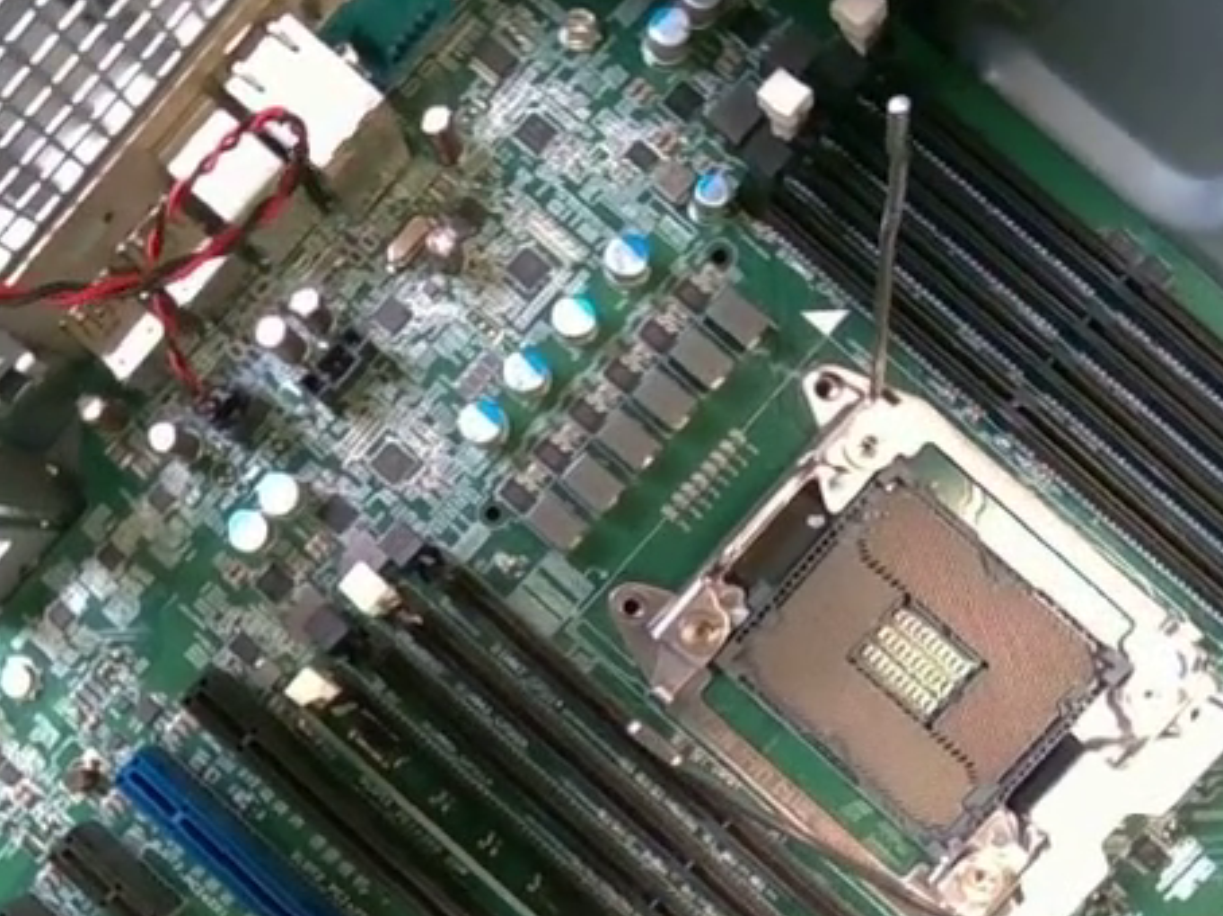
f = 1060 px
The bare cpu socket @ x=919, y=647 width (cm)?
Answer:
8.8 cm
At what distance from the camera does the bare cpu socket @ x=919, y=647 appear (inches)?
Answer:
8.0 in
